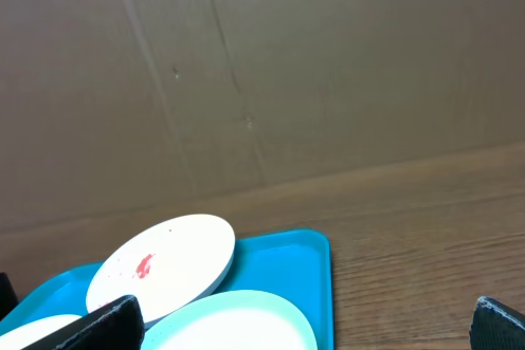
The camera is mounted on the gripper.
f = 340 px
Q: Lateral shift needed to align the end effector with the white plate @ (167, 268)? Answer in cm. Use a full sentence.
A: Measured sideways from the fingers, the position of the white plate @ (167, 268) is 18.2 centimeters to the left.
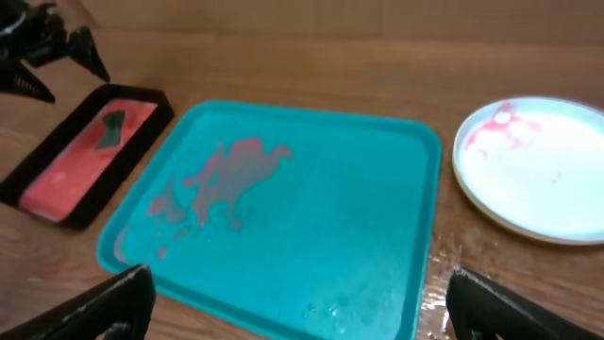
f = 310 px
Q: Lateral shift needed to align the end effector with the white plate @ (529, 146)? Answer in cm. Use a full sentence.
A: Measured sideways from the fingers, the position of the white plate @ (529, 146) is 27.7 centimeters to the right.
